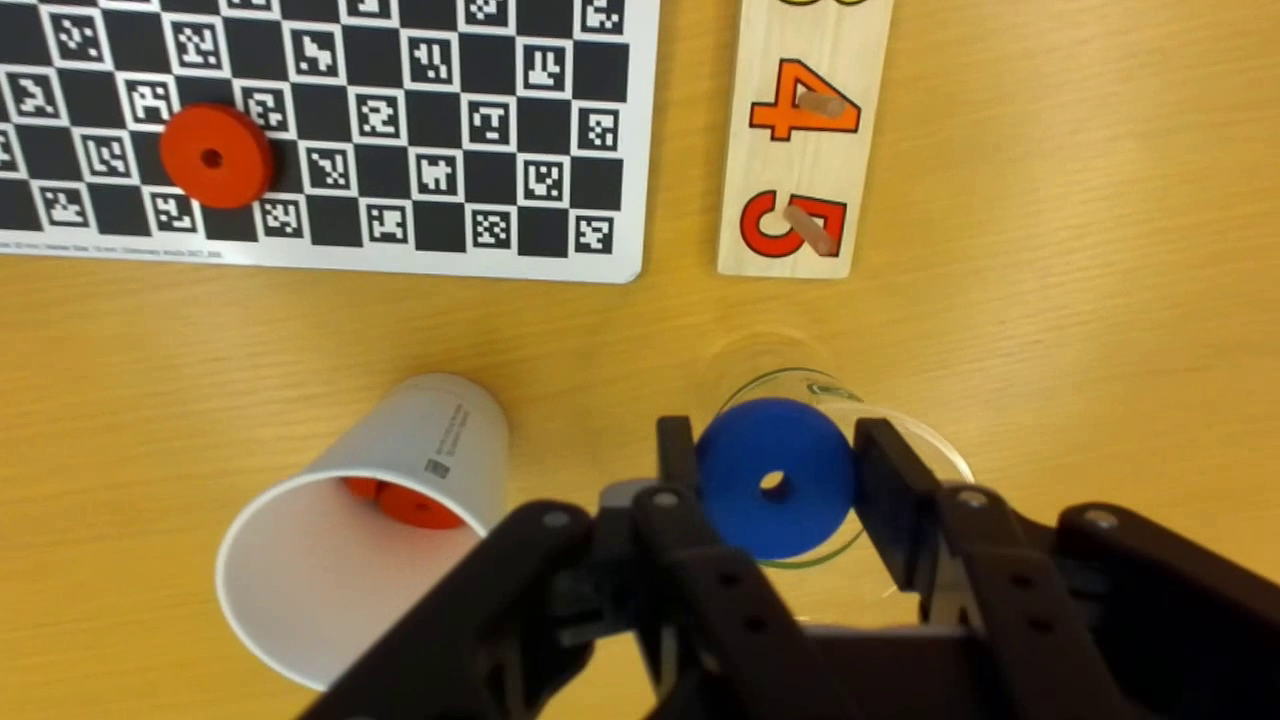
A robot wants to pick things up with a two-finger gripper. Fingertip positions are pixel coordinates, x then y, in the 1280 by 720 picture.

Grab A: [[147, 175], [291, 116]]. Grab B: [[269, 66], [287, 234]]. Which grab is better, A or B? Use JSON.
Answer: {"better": "A", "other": "slips"}

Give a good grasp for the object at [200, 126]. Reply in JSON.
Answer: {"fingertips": [[178, 72], [268, 228]]}

